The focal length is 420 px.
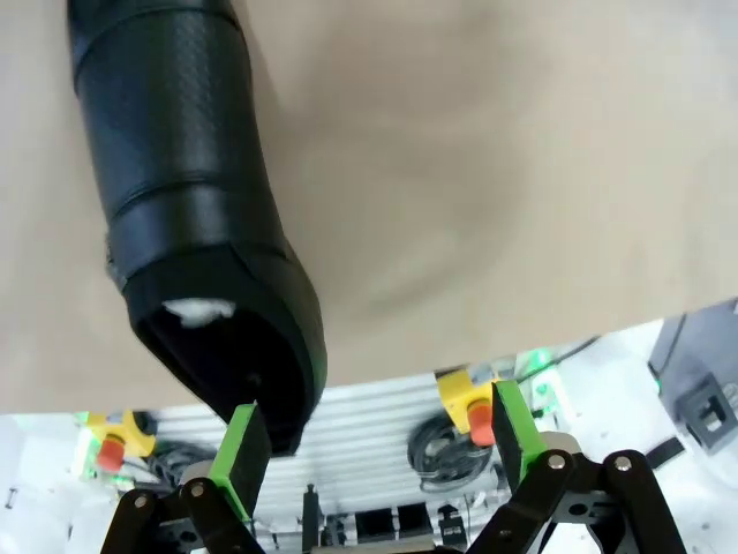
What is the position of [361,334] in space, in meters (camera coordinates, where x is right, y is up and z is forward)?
(-0.007, -0.034, 0.285)

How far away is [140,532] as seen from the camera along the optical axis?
75mm

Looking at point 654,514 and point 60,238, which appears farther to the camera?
point 60,238

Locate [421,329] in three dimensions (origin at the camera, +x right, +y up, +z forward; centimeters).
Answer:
(3.5, -3.1, 28.8)

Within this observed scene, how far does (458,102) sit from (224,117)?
4.66 inches

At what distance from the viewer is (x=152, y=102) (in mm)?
131

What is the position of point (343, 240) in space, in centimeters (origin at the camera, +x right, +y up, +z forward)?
(-1.6, 2.5, 24.0)

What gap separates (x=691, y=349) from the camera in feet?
6.008

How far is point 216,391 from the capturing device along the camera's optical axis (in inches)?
7.28

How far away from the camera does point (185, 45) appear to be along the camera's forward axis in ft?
0.427

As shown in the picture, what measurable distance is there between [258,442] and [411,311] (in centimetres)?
16.6

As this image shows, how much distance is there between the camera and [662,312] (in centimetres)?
31.1

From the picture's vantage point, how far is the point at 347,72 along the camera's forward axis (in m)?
0.185

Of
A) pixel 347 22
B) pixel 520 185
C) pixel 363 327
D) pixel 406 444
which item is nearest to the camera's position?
pixel 347 22

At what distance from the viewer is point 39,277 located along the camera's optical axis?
0.749 ft

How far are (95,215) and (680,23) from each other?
0.377 m

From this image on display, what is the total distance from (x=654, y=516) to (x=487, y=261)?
20.5cm

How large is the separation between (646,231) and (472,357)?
6.46 inches

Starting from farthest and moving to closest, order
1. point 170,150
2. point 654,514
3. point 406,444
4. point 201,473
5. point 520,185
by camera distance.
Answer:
point 406,444 > point 520,185 > point 170,150 > point 201,473 > point 654,514

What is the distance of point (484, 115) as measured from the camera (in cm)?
20.3

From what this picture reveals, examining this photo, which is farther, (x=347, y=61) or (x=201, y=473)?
(x=347, y=61)

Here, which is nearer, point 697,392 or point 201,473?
point 201,473

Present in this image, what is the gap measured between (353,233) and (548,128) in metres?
0.127
